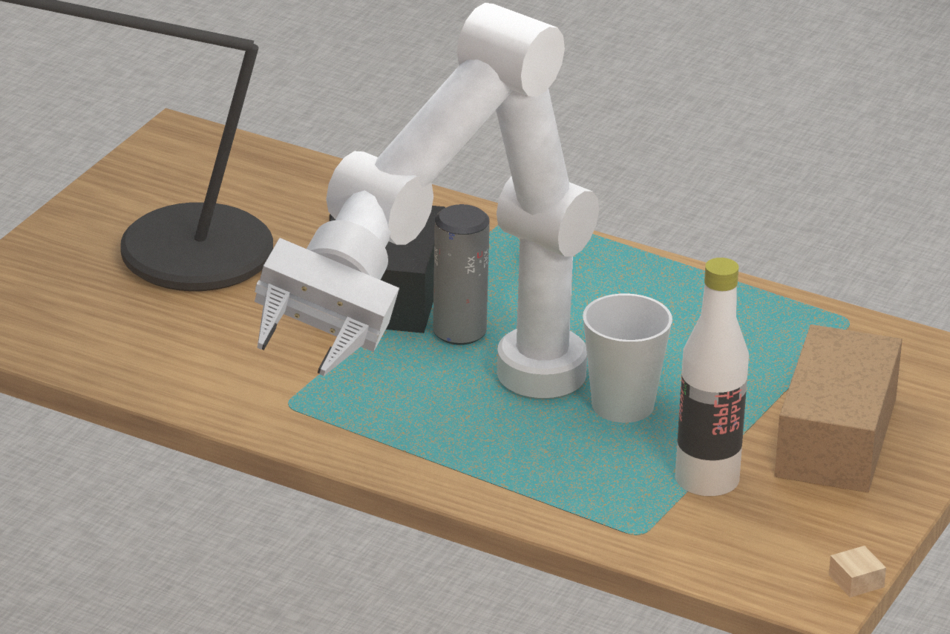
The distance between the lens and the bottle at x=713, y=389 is 3.15 m.
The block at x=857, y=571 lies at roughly 3.08 m from the camera.
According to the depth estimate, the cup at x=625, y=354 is 3.26 m from the camera.
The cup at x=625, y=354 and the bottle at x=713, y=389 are 0.13 m apart.
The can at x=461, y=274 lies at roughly 3.37 m from the camera.
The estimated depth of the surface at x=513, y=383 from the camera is 3.34 m.
